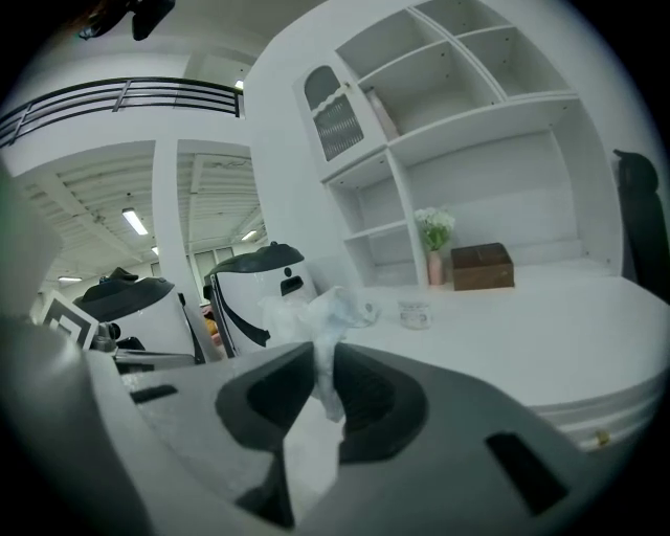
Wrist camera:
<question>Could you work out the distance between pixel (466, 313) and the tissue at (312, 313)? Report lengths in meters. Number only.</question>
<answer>0.390</answer>
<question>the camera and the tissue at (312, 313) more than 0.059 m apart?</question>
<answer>yes</answer>
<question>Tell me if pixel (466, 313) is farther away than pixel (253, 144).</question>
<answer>no</answer>
